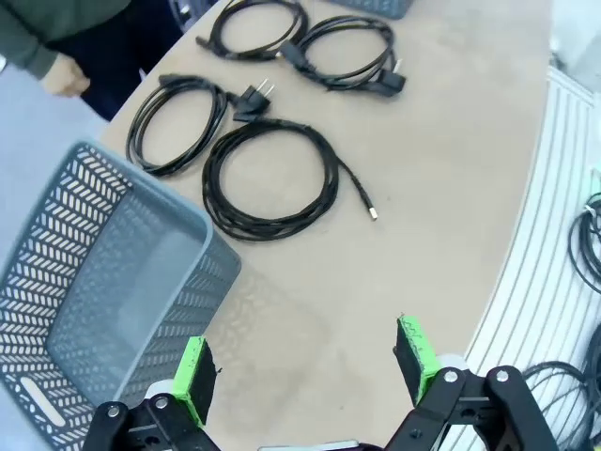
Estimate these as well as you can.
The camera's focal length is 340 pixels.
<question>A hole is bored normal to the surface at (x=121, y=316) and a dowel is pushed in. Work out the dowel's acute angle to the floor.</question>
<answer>89°.</answer>
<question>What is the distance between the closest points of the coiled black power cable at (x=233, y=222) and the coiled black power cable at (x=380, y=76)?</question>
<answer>7 centimetres.</answer>
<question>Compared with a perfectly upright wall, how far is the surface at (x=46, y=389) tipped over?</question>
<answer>2°.</answer>
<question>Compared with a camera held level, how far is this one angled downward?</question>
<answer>73°.</answer>
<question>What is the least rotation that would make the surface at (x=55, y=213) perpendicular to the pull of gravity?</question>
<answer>89°.</answer>
